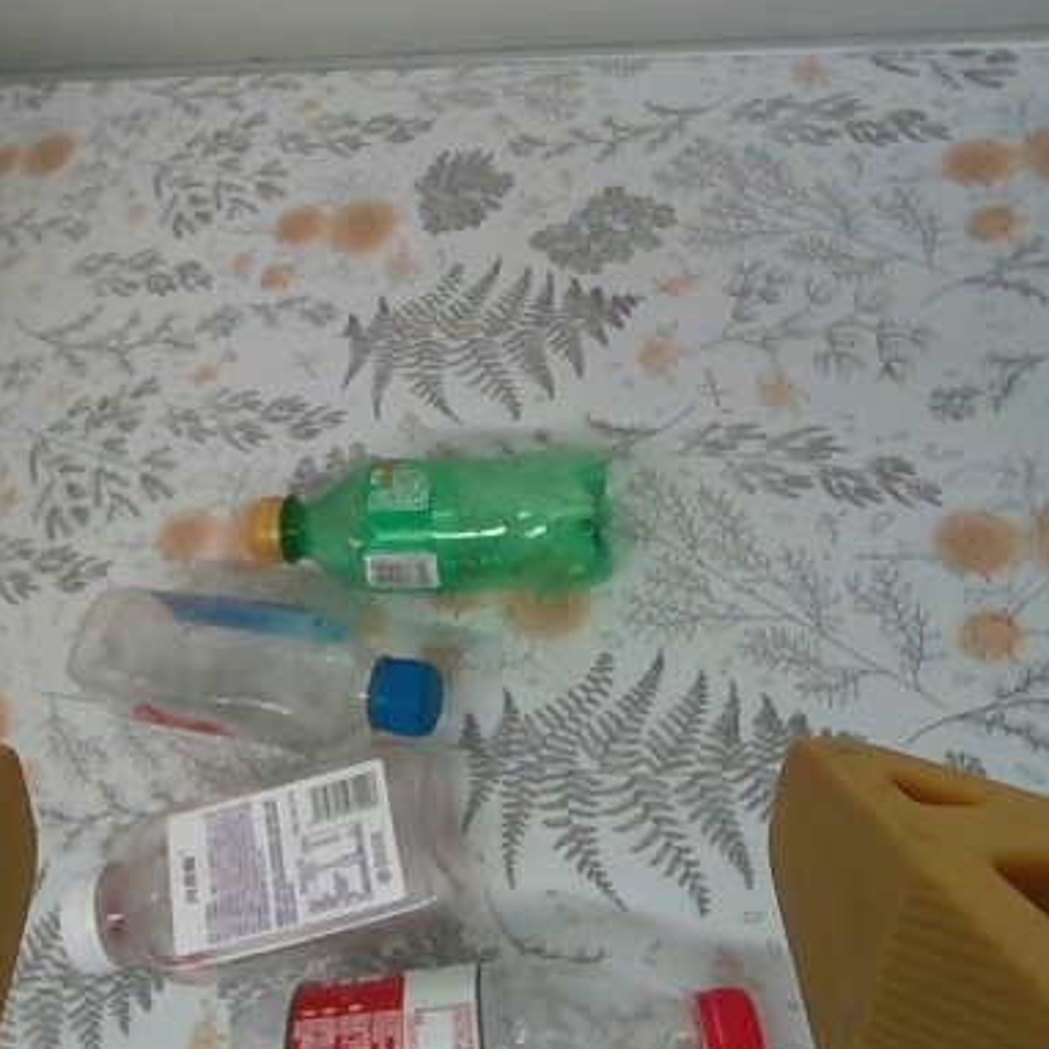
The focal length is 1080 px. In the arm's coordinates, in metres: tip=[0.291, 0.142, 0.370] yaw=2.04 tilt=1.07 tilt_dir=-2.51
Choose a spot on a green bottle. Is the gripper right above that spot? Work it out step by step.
Green bottle: at (432, 523)
Where the gripper would land: (694, 1031)
Gap right in the image ~ -0.075 m
Gap up in the image ~ 0.182 m
Image right, in the arm's axes = (cos(yaw), sin(yaw)) = (cos(2.04), sin(2.04)) = (-0.452, 0.892)
Image up, in the arm's axes = (-sin(yaw), cos(yaw)) = (-0.892, -0.452)
Move = gap right * image right + gap up * image up = -0.075 * (-0.452, 0.892) + 0.182 * (-0.892, -0.452) = (-0.128, -0.149) m
New position = tip + move = (0.291, 0.142) + (-0.128, -0.149) = (0.163, -0.007) m
Length of the move = sqrt((-0.128)**2 + (-0.149)**2) = 0.196 m
Lined up (within 0.02 m)? 0.196 >= 0.02, so no
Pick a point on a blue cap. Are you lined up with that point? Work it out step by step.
Blue cap: at (407, 693)
Where the gripper would land: (694, 1031)
Gap right in the image ~ -0.092 m
Gap up in the image ~ 0.119 m
Image right, in the arm's axes = (cos(yaw), sin(yaw)) = (cos(2.04), sin(2.04)) = (-0.452, 0.892)
Image up, in the arm's axes = (-sin(yaw), cos(yaw)) = (-0.892, -0.452)
Move = gap right * image right + gap up * image up = -0.092 * (-0.452, 0.892) + 0.119 * (-0.892, -0.452) = (-0.065, -0.136) m
New position = tip + move = (0.291, 0.142) + (-0.065, -0.136) = (0.226, 0.006) m
Length of the move = sqrt((-0.065)**2 + (-0.136)**2) = 0.151 m
Lined up (within 0.02 m)? 0.151 >= 0.02, so no
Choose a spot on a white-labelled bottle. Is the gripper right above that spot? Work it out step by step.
White-labelled bottle: at (333, 858)
Where the gripper would land: (694, 1031)
Gap right in the image ~ -0.123 m
Gap up in the image ~ 0.060 m
Image right, in the arm's axes = (cos(yaw), sin(yaw)) = (cos(2.04), sin(2.04)) = (-0.452, 0.892)
Image up, in the arm's axes = (-sin(yaw), cos(yaw)) = (-0.892, -0.452)
Move = gap right * image right + gap up * image up = -0.123 * (-0.452, 0.892) + 0.060 * (-0.892, -0.452) = (0.002, -0.137) m
New position = tip + move = (0.291, 0.142) + (0.002, -0.137) = (0.293, 0.005) m
Length of the move = sqrt(0.002**2 + (-0.137)**2) = 0.137 m
Lined up (within 0.02 m)? 0.137 >= 0.02, so no
